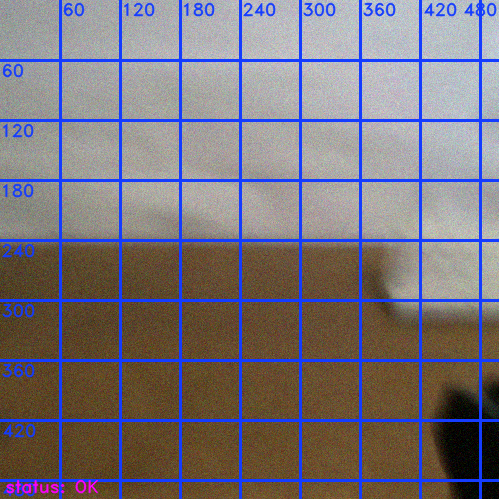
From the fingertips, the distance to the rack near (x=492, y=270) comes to 43 centimetres.
